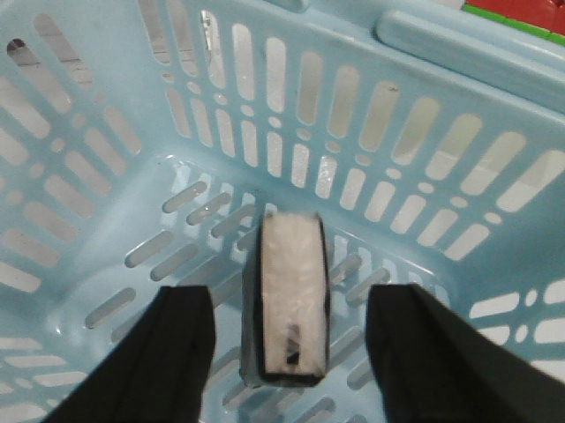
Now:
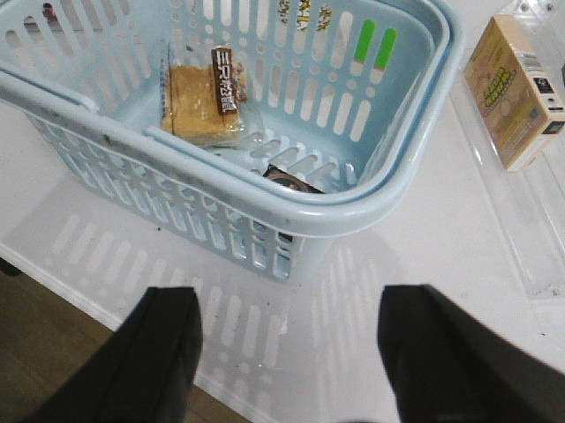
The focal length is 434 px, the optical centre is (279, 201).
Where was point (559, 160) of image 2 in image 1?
out of view
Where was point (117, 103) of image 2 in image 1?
[91, 205]
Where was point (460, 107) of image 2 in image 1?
out of view
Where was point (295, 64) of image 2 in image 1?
[360, 161]
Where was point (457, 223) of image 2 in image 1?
out of view
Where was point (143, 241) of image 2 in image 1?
out of view
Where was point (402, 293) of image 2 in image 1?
on the gripper
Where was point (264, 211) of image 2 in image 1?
out of view
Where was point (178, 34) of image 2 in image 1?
[175, 98]
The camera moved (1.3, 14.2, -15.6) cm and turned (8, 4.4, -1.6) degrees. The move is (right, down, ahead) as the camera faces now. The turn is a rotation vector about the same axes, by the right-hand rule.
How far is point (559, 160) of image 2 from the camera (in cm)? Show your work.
Same point in image 1: out of view, so can't triangulate
Depth ≈ 49.0 cm
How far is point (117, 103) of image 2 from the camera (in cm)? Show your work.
Same point in image 1: (91, 205)
Lens distortion: small
Corrected for the turn = (91, 205) rotated by (-8, -4.4, 1.6) degrees = (47, 261)
Parallax in y = 261 - 103 = 158 px
Pixels from centre = 261 - 201 = 60 px
Depth = (focal length * move down - pixels from centre * move ahead) / parallax = (434 * 14.2 - 60 * (-15.6)) / 158 = (6162.8 - (-936)) / 158 = 7098.8 / 158 = 44.9 cm
